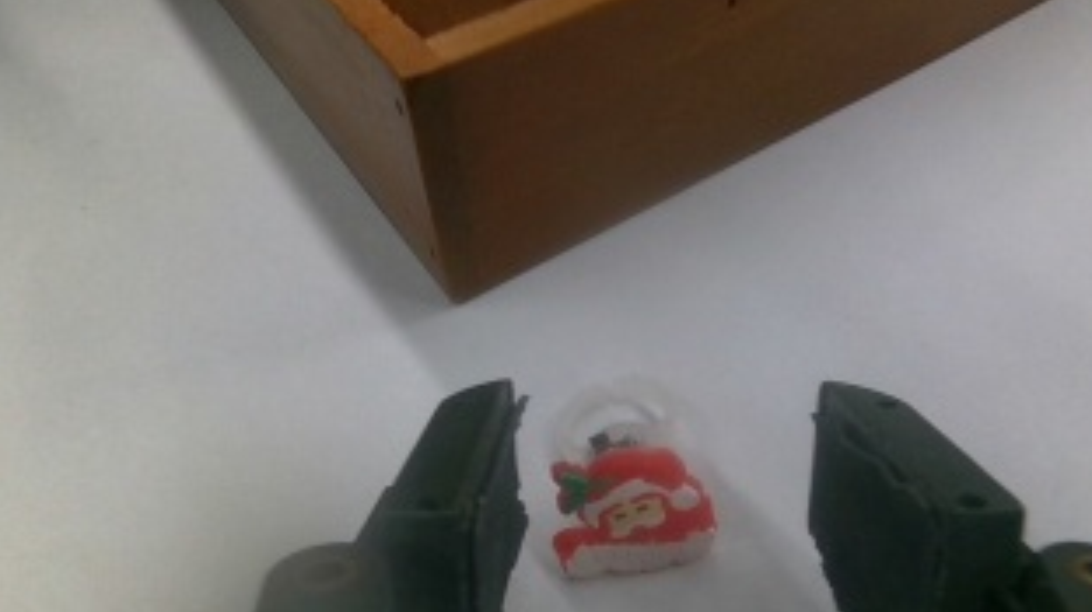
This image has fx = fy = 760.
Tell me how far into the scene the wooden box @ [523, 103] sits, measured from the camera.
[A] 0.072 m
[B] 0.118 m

B

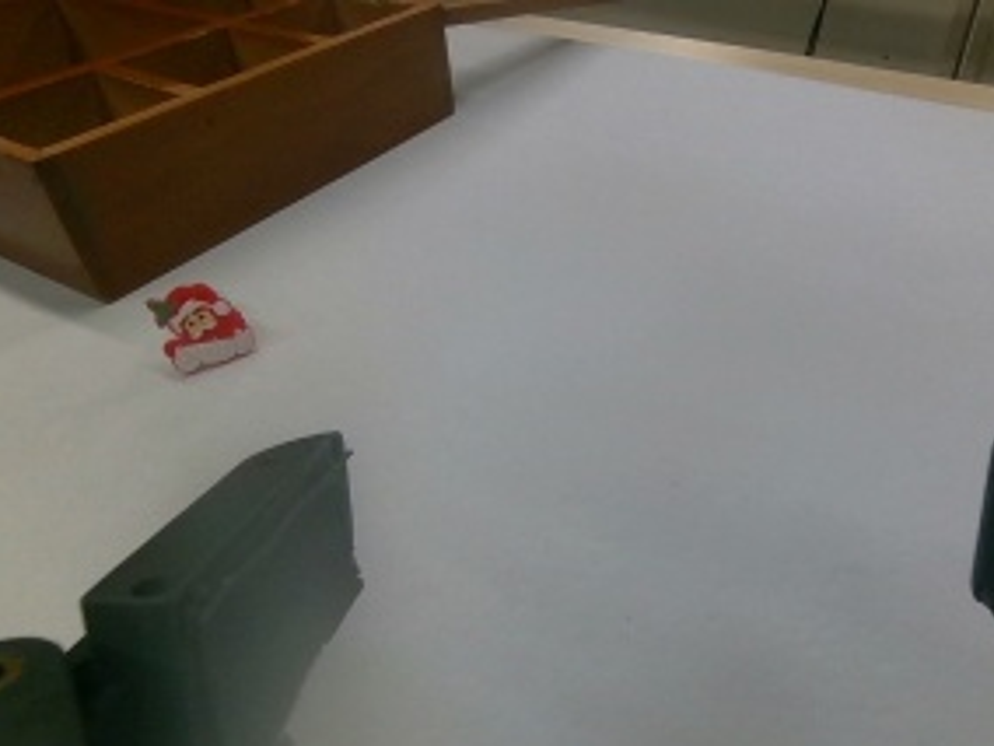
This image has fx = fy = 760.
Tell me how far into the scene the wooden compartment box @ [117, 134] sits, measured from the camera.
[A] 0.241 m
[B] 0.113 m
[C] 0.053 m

A

